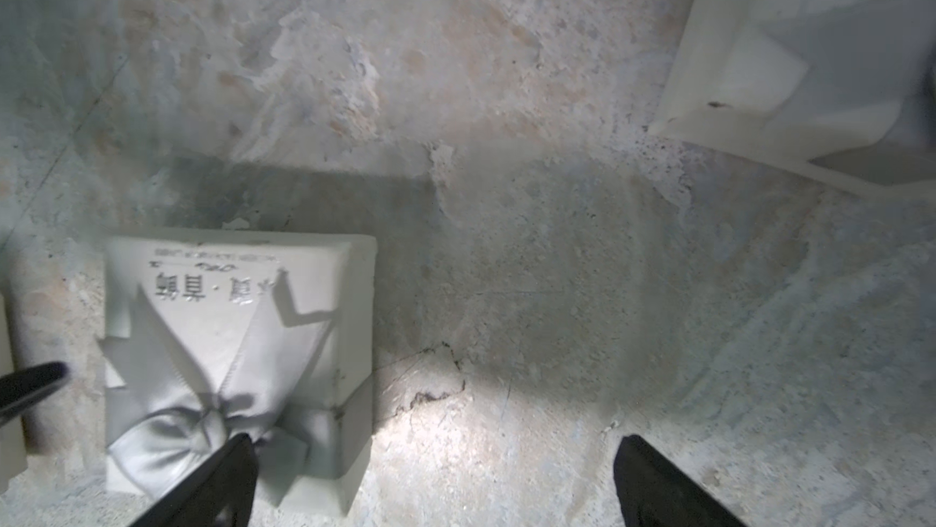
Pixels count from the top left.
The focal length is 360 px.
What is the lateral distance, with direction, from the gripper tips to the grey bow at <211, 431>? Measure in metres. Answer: left by 0.064 metres
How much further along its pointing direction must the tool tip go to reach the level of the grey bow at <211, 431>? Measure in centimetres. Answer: ~0.9 centimetres
